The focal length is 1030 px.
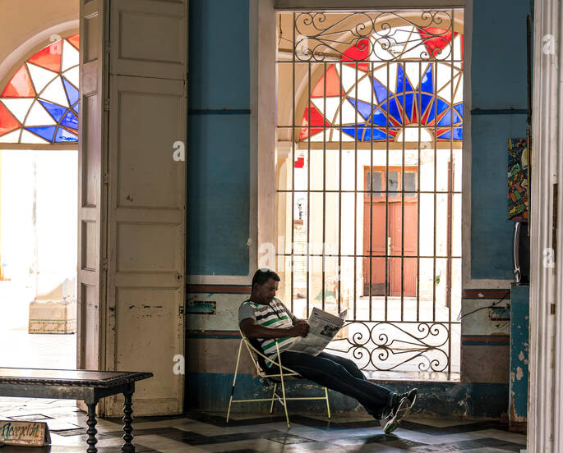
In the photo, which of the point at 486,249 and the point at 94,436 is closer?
the point at 94,436

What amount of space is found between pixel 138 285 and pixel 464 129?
10.00ft

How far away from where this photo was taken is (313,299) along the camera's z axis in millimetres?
14394

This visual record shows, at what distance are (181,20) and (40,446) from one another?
4693 mm

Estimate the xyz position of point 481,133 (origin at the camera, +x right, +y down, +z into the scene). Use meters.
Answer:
(1.68, -0.78, 8.68)

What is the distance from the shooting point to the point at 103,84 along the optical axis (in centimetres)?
841

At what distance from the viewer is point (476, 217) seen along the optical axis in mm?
8681

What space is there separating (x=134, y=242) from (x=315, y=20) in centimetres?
287

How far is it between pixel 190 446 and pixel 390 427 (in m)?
1.60

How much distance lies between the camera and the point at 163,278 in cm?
856

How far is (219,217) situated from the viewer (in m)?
8.91

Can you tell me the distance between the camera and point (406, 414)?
801 centimetres

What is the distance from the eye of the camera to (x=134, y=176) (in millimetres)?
8506

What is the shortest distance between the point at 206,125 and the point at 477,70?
2.34m

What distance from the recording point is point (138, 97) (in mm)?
8542

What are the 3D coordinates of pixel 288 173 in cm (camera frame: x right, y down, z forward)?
(10, -70, 1370)

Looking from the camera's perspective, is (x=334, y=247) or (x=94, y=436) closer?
(x=94, y=436)

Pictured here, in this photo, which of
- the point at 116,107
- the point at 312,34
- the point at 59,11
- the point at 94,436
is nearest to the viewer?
the point at 94,436

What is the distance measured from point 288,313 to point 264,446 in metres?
1.30

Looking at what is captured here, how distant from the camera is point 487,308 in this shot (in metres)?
8.59

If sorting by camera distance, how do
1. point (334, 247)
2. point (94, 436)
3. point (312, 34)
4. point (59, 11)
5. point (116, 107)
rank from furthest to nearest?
point (334, 247), point (59, 11), point (312, 34), point (116, 107), point (94, 436)

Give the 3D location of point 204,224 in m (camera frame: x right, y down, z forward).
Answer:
(-0.67, -0.02, 8.92)

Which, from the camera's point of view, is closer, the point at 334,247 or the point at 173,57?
the point at 173,57
